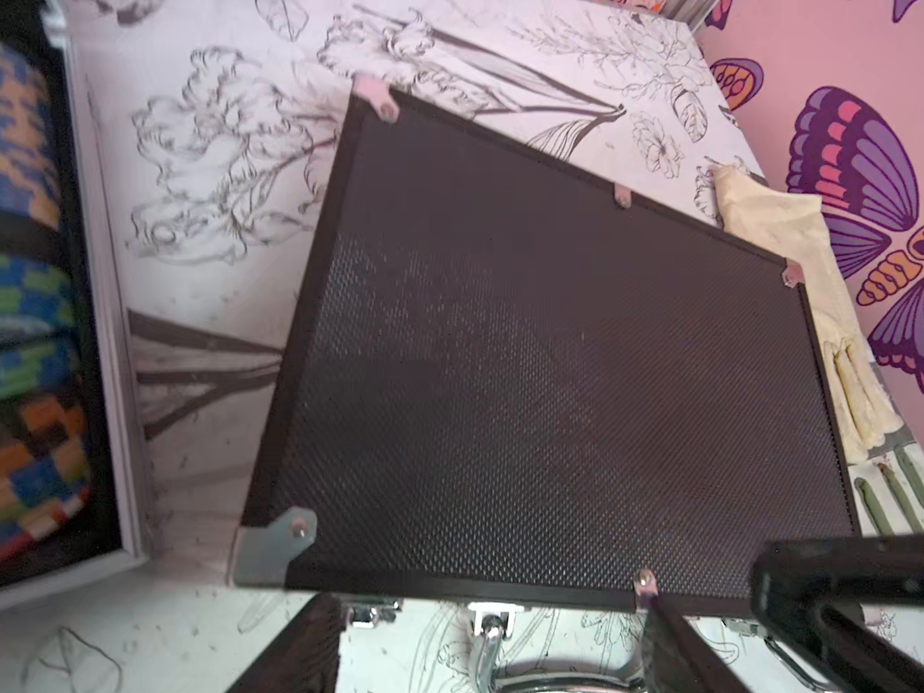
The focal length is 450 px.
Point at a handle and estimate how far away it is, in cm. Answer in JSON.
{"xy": [564, 686], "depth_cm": 21.1}
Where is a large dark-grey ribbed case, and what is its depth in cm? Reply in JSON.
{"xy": [551, 407], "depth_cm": 18.6}
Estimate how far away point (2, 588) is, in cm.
12.7
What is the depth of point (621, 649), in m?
0.23
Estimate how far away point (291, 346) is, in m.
0.15
